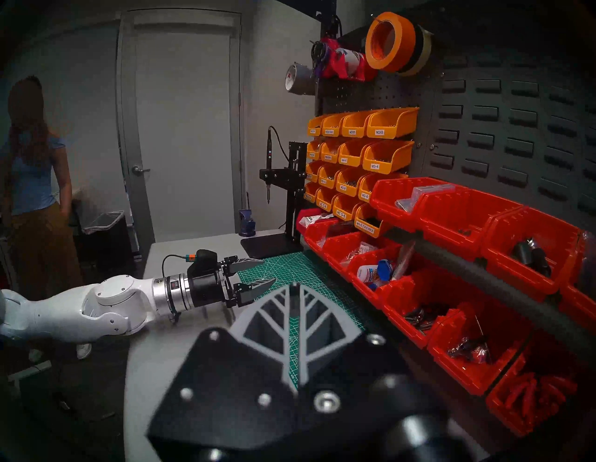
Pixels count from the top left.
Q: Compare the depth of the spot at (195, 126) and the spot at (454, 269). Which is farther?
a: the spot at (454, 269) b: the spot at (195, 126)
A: b: the spot at (195, 126)
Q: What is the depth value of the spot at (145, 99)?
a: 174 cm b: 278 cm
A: a: 174 cm
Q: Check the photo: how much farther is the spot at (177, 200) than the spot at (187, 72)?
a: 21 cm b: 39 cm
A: b: 39 cm
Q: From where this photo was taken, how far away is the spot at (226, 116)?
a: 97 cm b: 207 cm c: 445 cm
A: b: 207 cm
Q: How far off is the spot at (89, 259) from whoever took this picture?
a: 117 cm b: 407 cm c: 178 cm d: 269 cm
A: c: 178 cm
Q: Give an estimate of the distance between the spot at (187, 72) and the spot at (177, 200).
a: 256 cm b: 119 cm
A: b: 119 cm
